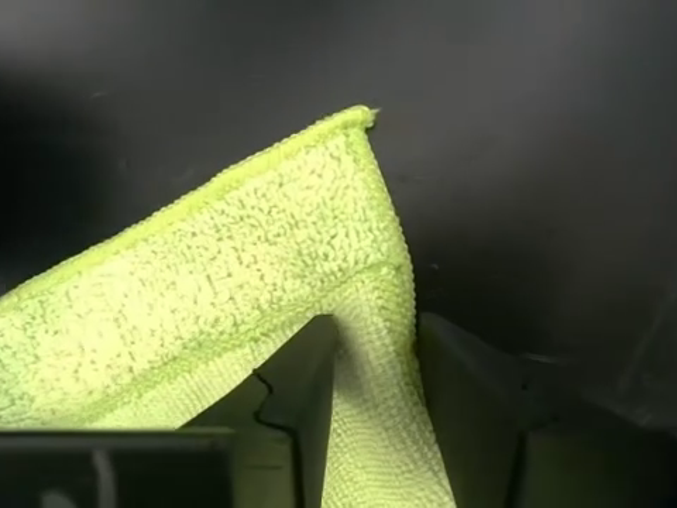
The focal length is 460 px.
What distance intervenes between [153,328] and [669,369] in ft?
0.413

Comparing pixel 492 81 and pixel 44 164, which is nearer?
pixel 492 81

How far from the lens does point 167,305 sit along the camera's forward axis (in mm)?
114

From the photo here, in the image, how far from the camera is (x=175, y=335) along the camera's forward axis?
113mm

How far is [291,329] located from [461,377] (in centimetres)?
4.6

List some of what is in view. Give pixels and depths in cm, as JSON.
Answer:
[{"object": "lime green towel", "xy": [368, 304], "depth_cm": 10.7}]

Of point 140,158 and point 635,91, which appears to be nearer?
point 635,91

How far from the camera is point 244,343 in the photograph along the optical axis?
111mm

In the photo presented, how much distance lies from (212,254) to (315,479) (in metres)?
0.059

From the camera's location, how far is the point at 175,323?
0.113m

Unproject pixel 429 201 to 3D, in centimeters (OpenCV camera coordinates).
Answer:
(2.3, -1.3, 11.6)

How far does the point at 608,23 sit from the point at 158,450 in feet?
0.421

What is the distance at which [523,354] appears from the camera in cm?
11.3

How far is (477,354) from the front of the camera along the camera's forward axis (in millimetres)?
82

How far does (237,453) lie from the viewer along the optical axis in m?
0.035

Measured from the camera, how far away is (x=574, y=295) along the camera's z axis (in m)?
0.111

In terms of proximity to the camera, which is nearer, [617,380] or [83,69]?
[617,380]

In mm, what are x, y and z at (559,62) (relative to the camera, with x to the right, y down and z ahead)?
(53, -46, 110)
